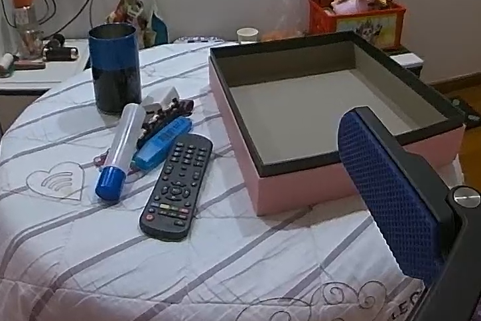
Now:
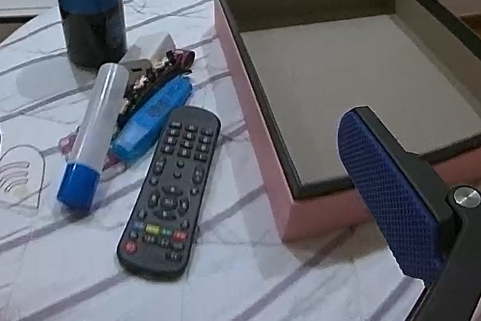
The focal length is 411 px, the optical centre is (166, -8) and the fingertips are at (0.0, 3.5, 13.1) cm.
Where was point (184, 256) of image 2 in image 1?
[187, 223]
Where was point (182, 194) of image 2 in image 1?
[185, 186]
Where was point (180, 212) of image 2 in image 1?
[183, 196]
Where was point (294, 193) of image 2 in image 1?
[260, 173]
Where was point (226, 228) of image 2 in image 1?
[216, 208]
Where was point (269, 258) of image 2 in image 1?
[247, 225]
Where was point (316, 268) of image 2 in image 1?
[282, 230]
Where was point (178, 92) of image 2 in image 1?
[181, 126]
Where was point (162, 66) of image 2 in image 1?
[170, 108]
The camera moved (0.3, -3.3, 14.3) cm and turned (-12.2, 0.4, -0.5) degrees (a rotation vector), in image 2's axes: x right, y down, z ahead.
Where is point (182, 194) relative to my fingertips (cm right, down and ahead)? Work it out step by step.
Match in image 1: (185, 186)
Lens distortion: large, but it has little effect on this depth
With the camera's turn undone = (185, 186) rotated by (12.2, -0.4, 0.5) degrees = (180, 87)
Shift in y = 87 - 194 = -107 px
Pixels from centre = 87 - (-8) = 95 px
Depth = (focal length × move down - pixels from centre × move ahead) / shift = (411 × (-3.3) - 95 × 14.3) / (-107) = (-1356.3 - 1358.5) / (-107) = -2714.8 / (-107) = 25.4 cm
Right of the camera ≈ 1.1 cm
Down from the camera ≈ 13.7 cm
Offset = (right, down, depth) - fingertips = (1.1, 13.7, 25.4) - (0.0, 3.5, 13.1) = (1.1, 10.2, 12.3) cm
Between the fingers? no
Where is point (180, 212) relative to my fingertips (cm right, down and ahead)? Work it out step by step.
Match in image 1: (183, 196)
Lens distortion: large, but it has little effect on this depth
With the camera's turn undone = (183, 196) rotated by (12.2, -0.4, 0.5) degrees = (178, 96)
Shift in y = 96 - 212 = -116 px
Pixels from centre = 96 - (-8) = 104 px
Depth = (focal length × move down - pixels from centre × move ahead) / shift = (411 × (-3.3) - 104 × 14.3) / (-116) = (-1356.3 - 1487.2) / (-116) = -2843.5 / (-116) = 24.5 cm
Right of the camera ≈ 0.9 cm
Down from the camera ≈ 14.5 cm
Offset = (right, down, depth) - fingertips = (0.9, 14.5, 24.5) - (0.0, 3.5, 13.1) = (0.9, 11.0, 11.4) cm
Between the fingers? no
